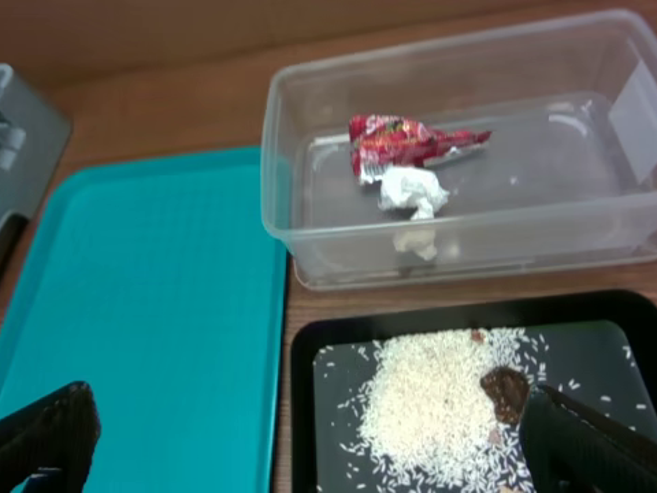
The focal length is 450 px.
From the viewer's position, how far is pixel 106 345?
427mm

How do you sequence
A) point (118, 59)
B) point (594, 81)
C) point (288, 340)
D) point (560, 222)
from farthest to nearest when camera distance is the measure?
point (118, 59) > point (594, 81) > point (288, 340) > point (560, 222)

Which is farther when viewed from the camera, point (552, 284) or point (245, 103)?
point (245, 103)

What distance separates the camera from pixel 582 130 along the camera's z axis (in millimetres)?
442

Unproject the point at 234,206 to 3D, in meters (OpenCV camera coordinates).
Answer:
(-0.103, -0.044, 0.480)

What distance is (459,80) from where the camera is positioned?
1.405ft

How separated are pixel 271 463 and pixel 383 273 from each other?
18.4 cm

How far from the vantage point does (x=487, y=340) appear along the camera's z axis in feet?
1.20

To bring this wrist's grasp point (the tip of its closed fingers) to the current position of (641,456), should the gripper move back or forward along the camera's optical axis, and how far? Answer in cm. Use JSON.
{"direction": "back", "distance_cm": 2.9}

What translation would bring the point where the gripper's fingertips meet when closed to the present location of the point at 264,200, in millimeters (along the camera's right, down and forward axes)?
(-45, -70, 251)

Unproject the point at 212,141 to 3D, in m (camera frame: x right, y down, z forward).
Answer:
(-0.142, -0.128, 0.537)

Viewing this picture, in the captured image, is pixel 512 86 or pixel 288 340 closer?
pixel 288 340

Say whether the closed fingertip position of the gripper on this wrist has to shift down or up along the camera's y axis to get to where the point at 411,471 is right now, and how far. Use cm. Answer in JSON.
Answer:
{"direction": "down", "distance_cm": 13.2}

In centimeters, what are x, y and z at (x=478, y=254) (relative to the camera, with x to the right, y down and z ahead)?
(12.3, 0.6, 37.3)

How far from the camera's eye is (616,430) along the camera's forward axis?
0.07 m

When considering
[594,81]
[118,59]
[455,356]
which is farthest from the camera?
[118,59]

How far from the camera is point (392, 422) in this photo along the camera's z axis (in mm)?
347

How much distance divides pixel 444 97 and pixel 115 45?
45.7cm

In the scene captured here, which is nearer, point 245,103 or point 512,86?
point 512,86

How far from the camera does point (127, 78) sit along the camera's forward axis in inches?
24.81

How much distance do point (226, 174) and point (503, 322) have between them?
12.81 inches

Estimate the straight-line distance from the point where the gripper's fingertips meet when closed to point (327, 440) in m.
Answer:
0.28

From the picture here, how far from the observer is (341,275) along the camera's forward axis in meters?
0.41

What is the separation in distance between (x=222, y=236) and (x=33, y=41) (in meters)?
0.43

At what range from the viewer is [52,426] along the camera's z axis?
0.08m

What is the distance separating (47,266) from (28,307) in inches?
1.99

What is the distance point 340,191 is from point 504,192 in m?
0.16
